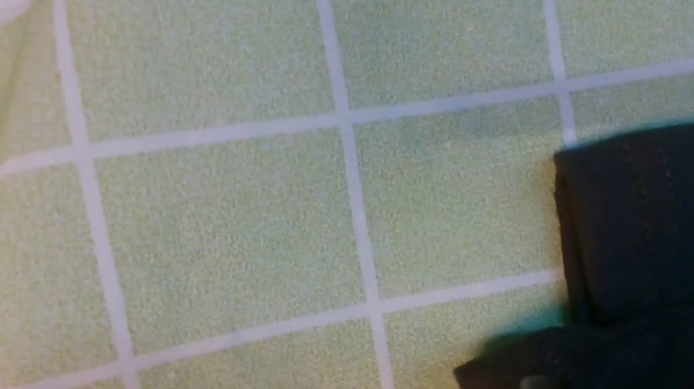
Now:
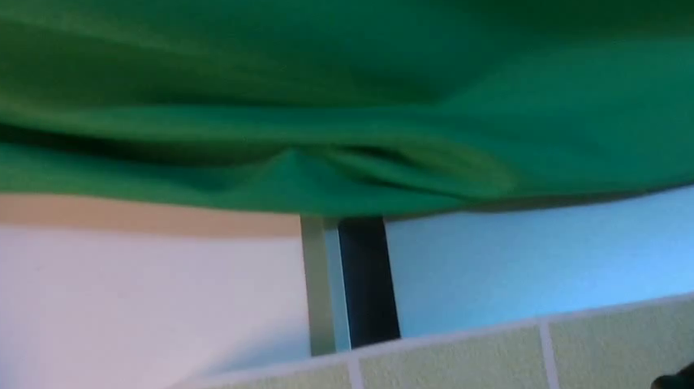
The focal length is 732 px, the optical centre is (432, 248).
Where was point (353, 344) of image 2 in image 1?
out of view
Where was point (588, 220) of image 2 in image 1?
out of view
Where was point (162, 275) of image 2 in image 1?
out of view
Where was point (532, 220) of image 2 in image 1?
out of view
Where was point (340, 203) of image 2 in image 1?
out of view
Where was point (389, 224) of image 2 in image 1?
out of view
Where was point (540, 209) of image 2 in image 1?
out of view
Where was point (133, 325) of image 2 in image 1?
out of view
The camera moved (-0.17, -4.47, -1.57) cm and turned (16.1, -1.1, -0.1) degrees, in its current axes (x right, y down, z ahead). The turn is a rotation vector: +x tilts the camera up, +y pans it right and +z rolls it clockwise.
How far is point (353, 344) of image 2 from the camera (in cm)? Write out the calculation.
Same point in image 1: out of view, so can't triangulate
Depth ≈ 16.6 cm
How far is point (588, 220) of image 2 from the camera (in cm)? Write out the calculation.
Same point in image 1: out of view, so can't triangulate
Depth ≈ 18.4 cm
